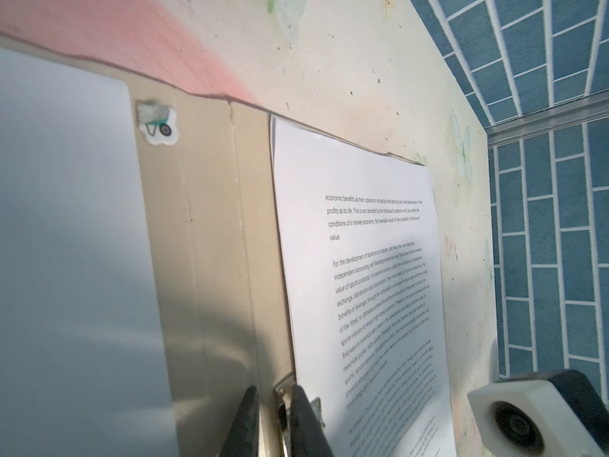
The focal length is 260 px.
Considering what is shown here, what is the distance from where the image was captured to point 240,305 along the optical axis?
96mm

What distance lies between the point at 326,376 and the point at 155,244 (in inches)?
4.06

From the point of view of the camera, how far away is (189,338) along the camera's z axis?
79 millimetres

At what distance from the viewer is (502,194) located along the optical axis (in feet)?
2.022

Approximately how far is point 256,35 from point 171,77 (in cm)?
5.1

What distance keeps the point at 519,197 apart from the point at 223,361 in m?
0.705

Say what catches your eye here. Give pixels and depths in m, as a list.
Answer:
- tan folder (209, 237): 0.089 m
- clip (282, 395): 0.104 m

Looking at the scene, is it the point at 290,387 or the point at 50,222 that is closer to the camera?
the point at 50,222

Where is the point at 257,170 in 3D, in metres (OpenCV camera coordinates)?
(-0.021, -0.022, 0.108)

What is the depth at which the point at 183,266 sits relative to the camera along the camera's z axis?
0.080 metres

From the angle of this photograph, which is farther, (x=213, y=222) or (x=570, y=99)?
(x=570, y=99)

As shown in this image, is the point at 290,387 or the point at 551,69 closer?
the point at 290,387

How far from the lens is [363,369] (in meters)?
0.156

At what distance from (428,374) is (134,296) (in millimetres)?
259

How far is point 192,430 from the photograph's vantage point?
0.075 meters

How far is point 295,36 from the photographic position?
138 millimetres

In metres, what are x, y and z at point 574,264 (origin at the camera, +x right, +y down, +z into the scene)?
(0.500, 0.065, 0.543)

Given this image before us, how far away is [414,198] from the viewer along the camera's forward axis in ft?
0.810
